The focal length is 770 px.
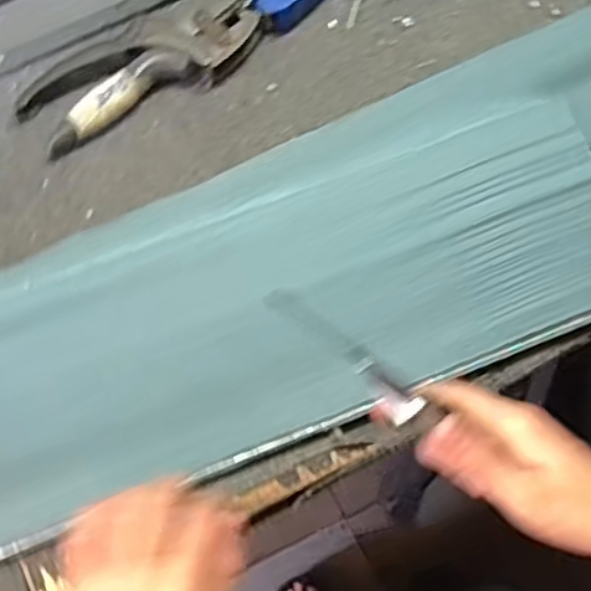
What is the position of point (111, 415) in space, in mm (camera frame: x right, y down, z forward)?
(-116, 76, 479)

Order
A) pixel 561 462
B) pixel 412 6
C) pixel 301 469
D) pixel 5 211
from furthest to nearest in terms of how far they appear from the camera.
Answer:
pixel 412 6 → pixel 5 211 → pixel 301 469 → pixel 561 462

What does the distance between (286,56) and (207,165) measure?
102 millimetres

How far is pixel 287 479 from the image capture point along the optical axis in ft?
1.513

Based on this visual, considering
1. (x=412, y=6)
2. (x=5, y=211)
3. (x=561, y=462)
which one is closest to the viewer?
(x=561, y=462)

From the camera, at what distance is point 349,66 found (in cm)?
55.5

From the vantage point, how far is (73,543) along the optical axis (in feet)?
1.235

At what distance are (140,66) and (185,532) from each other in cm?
31.4

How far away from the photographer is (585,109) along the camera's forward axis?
0.491 m

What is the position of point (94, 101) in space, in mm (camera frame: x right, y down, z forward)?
(-137, -132, 519)

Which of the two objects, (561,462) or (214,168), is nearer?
(561,462)

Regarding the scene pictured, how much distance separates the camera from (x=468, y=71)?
514mm

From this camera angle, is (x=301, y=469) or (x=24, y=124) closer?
(x=301, y=469)

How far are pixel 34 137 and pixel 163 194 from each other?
9.9 cm

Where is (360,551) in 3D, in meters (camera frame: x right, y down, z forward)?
(0.107, 0.422, 1.265)

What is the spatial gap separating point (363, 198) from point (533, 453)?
0.193 m

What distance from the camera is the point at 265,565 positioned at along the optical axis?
1280mm

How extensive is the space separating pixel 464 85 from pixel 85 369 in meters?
0.308

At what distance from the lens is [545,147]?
494 mm

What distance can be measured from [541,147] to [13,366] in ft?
1.179

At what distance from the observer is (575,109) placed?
493mm

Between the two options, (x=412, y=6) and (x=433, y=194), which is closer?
(x=433, y=194)

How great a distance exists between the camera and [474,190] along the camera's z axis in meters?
0.491
